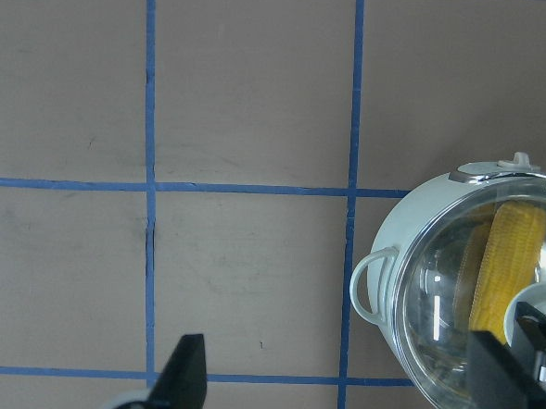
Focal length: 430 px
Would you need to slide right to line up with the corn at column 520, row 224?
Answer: Yes.
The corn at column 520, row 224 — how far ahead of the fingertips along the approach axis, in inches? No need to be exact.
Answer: 10 in more.
